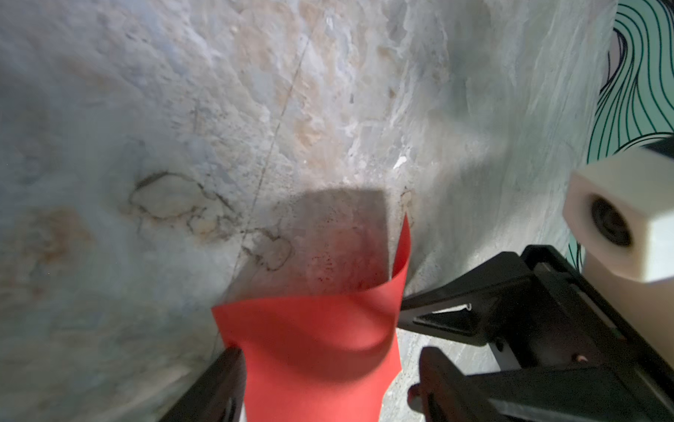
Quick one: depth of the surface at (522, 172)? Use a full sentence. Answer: The distance from the camera to the surface at (522, 172) is 0.27 m.
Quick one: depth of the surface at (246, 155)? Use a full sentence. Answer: The distance from the camera to the surface at (246, 155) is 0.09 m.
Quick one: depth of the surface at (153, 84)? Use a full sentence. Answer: The distance from the camera to the surface at (153, 84) is 0.07 m.
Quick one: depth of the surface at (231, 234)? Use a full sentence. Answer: The distance from the camera to the surface at (231, 234) is 0.09 m.
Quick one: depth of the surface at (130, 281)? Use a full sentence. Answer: The distance from the camera to the surface at (130, 281) is 0.07 m.
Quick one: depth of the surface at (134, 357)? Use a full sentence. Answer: The distance from the camera to the surface at (134, 357) is 0.07 m.
